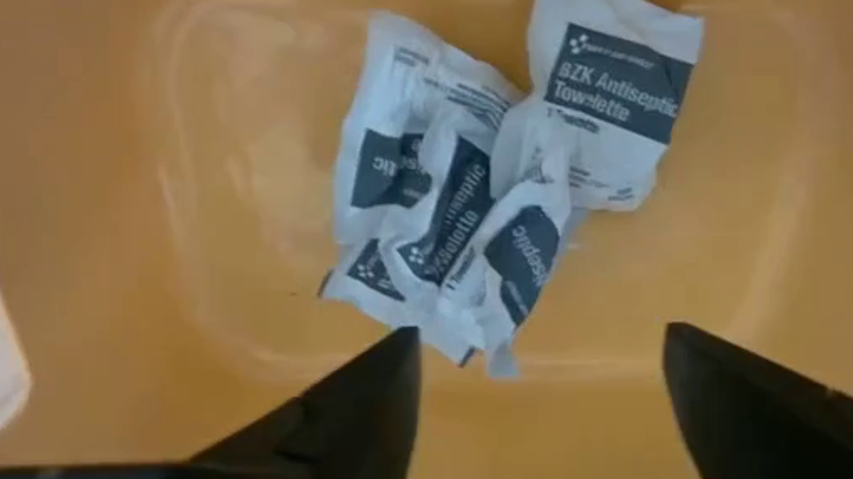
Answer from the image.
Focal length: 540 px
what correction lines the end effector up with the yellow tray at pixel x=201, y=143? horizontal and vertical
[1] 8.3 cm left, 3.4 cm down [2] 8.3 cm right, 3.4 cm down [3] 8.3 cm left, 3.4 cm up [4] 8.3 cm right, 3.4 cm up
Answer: [3]
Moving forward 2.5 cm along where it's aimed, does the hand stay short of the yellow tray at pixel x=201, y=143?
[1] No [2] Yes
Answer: [2]
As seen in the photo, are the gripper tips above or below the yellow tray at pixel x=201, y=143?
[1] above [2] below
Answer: [2]
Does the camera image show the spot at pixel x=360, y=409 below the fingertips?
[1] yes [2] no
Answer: [1]
